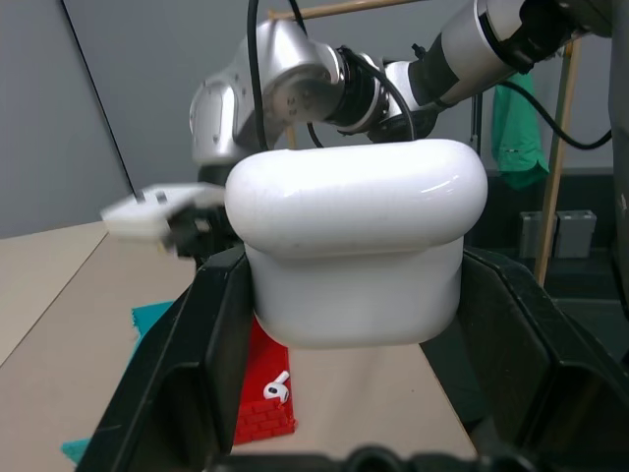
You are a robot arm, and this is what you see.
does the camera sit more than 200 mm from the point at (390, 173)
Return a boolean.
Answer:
false
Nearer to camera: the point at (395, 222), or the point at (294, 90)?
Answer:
the point at (395, 222)
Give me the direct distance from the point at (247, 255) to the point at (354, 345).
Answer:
33 mm
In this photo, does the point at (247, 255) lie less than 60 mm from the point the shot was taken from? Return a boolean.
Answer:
false
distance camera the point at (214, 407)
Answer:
65 mm
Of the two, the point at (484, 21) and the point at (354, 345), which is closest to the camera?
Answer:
the point at (354, 345)
